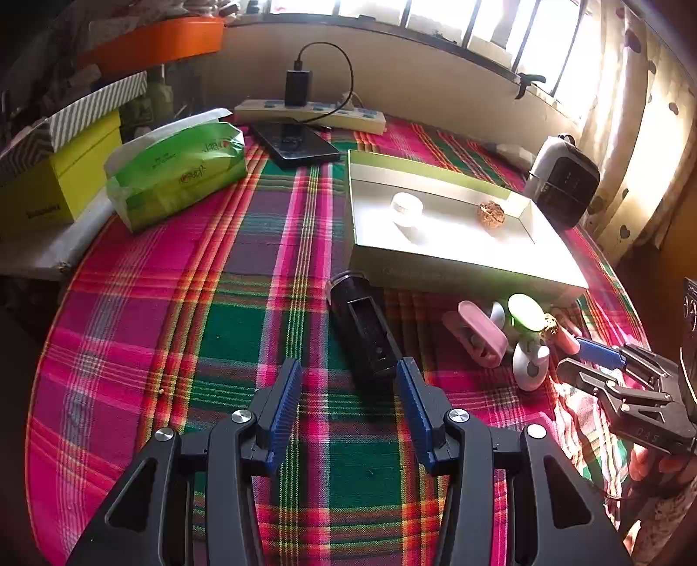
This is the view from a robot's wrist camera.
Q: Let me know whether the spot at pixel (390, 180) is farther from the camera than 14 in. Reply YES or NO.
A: NO
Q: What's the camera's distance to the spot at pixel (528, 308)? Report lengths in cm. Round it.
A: 16 cm
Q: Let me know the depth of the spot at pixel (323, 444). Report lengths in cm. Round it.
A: 12 cm
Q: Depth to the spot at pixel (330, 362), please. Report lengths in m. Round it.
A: 0.15 m
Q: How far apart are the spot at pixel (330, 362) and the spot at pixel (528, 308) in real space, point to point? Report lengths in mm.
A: 140 mm
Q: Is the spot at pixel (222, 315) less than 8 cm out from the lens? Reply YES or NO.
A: NO
